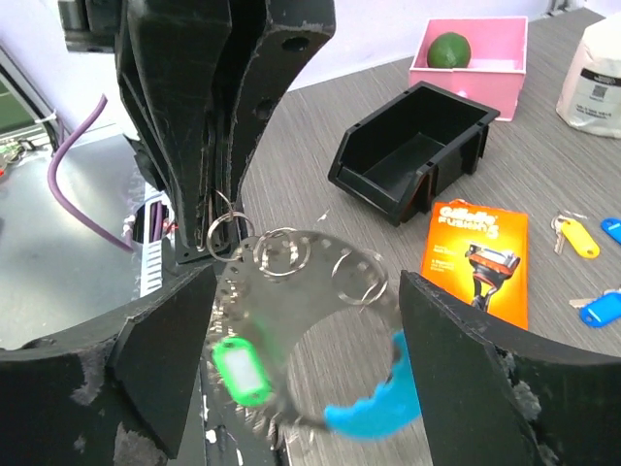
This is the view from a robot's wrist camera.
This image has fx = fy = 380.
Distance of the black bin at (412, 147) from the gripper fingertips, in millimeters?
439 millimeters
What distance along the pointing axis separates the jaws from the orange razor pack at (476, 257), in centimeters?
14.8 centimeters
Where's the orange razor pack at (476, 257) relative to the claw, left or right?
right
